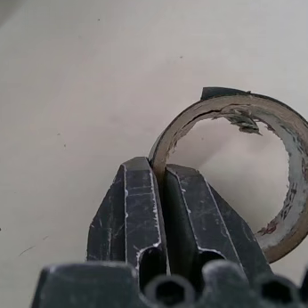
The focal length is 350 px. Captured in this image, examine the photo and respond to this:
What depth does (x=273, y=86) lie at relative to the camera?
5.13 inches

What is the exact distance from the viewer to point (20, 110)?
0.400ft

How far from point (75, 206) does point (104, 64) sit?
0.05 meters

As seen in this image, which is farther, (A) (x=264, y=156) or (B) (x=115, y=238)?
(A) (x=264, y=156)

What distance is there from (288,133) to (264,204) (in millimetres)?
23

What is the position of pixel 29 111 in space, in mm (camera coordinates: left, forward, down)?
(44, 122, -15)

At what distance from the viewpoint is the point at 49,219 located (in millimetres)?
111

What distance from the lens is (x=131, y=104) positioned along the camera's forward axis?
12.4 centimetres

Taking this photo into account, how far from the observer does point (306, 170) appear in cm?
10.7

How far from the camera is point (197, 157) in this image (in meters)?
0.11

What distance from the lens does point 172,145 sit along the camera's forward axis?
0.379ft

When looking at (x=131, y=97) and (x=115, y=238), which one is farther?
(x=131, y=97)

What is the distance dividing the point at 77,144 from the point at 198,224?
6.2cm

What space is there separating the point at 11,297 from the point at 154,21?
0.362 feet

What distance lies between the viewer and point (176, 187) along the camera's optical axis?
0.297ft

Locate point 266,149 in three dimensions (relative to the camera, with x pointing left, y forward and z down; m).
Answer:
(-0.037, 0.117, -0.002)

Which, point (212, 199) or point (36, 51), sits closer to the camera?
point (212, 199)

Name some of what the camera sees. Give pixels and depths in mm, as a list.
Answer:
- tape roll (269, 168): 115 mm
